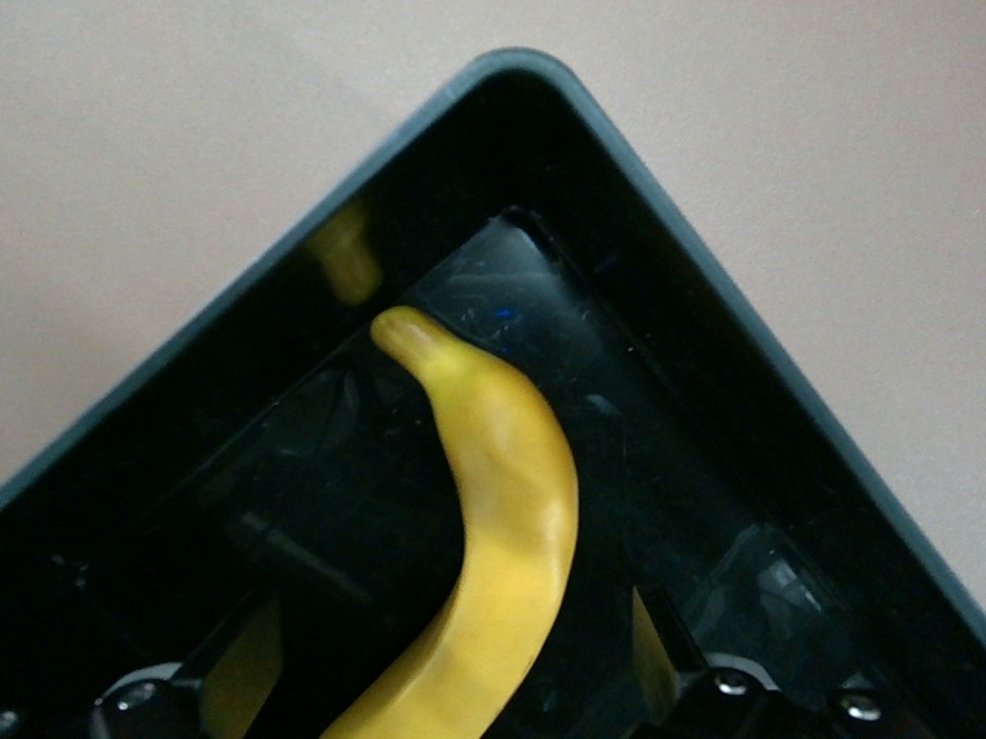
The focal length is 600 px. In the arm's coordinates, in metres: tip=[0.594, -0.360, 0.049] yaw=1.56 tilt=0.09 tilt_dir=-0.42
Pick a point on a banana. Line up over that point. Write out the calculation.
Banana: at (509, 493)
Where the gripper would land: (467, 560)
Error right in the image ≈ 0.013 m
Error up in the image ≈ 0.022 m
Image right, in the arm's axes = (cos(yaw), sin(yaw)) = (cos(1.56), sin(1.56)) = (0.011, 1.000)
Image up, in the arm's axes = (-sin(yaw), cos(yaw)) = (-1.000, 0.011)
Move = error right · image right + error up · image up = 0.013 · (0.011, 1.000) + 0.022 · (-1.000, 0.011) = (-0.022, 0.013) m
Goal = tip + move = (0.594, -0.360) + (-0.022, 0.013) = (0.572, -0.347) m
Distance to move = √((-0.022)² + 0.013²) = 0.026 m
Already lined up (within 0.02 m)? 0.026 ≥ 0.02, so no
